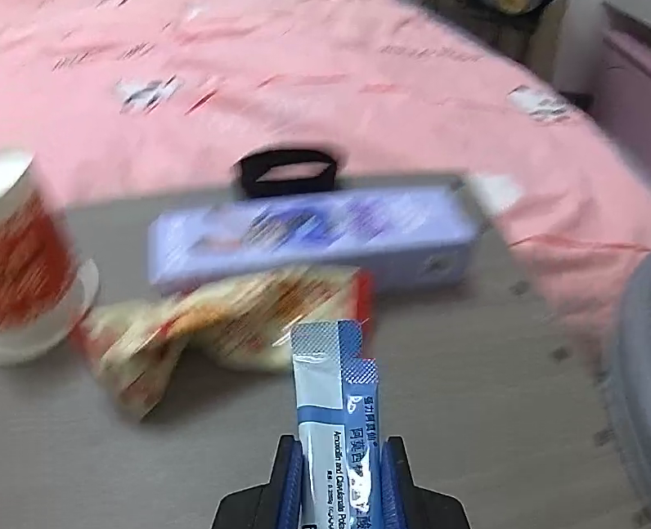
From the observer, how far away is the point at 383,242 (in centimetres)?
23.2

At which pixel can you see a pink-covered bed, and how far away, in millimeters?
(255, 53), 618 millimeters

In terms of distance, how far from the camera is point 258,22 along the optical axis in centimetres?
87.9

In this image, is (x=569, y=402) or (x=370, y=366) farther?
(x=569, y=402)

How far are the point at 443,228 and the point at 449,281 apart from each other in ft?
0.098

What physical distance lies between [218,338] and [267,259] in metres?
0.040

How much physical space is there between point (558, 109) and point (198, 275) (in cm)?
69.2

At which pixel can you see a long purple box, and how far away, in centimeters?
(312, 245), 22.6 centimeters

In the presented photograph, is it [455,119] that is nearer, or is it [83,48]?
[455,119]

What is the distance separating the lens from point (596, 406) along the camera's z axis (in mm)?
207

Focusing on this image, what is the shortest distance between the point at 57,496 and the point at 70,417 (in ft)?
0.120

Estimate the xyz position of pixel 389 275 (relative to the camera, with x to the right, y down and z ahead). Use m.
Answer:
(0.031, 0.005, 0.242)

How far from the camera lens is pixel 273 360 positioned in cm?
21.1

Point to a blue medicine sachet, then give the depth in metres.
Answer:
[333, 429], 0.122 metres

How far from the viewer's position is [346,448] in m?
0.119

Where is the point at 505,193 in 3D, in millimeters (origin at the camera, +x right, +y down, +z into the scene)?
(180, -76, 484)

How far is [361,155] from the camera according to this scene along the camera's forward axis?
1.548 feet

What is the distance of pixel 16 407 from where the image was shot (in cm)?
18.8

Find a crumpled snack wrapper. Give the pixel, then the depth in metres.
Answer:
[206,331], 0.205 metres

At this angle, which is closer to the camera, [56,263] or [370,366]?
[370,366]

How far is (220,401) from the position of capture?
0.200m
